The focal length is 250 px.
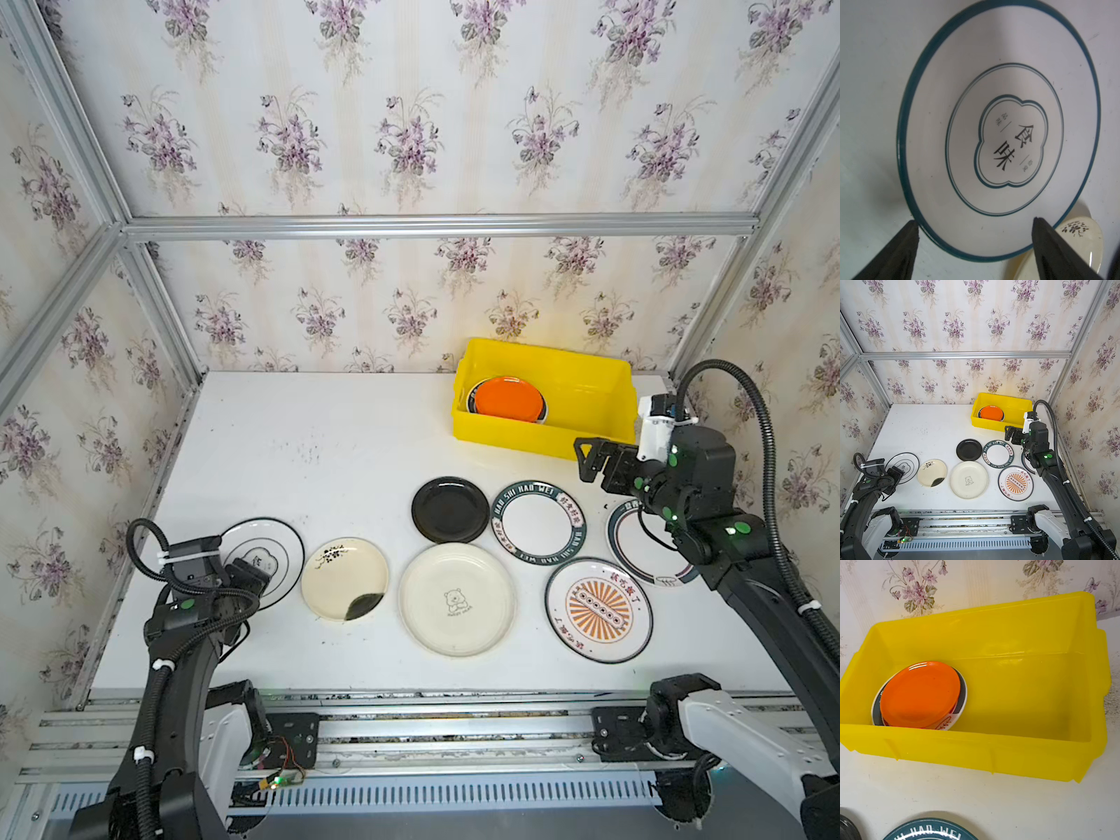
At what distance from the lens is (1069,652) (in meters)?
0.487

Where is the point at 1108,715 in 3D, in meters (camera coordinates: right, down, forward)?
(0.164, 0.024, 0.417)

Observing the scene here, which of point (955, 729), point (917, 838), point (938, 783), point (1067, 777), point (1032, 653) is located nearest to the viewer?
point (917, 838)

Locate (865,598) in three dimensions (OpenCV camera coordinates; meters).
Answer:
(-0.229, -0.195, 0.487)

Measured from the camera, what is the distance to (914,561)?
1.523ft

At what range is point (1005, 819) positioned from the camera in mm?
335

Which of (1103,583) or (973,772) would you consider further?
(1103,583)

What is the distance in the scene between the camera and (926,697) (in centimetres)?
45.3

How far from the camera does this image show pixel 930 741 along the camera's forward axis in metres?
0.313

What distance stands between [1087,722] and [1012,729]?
0.118 m

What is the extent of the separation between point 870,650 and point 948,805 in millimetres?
304

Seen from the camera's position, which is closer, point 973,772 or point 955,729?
point 973,772

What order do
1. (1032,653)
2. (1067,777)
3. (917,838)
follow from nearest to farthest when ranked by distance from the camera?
1. (917,838)
2. (1067,777)
3. (1032,653)

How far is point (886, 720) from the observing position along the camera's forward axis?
1.366ft

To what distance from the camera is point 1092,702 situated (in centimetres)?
31.3

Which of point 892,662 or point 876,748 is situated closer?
point 876,748

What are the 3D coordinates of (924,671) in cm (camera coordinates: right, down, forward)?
(-10.7, -5.1, 48.3)

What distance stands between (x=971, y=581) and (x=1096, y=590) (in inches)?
8.56

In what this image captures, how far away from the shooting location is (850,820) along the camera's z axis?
341mm

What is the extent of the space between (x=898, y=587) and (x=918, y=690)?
0.194 m

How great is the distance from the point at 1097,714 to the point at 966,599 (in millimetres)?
326

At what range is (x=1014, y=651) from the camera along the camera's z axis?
19.61 inches

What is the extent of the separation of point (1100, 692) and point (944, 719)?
8.01 inches
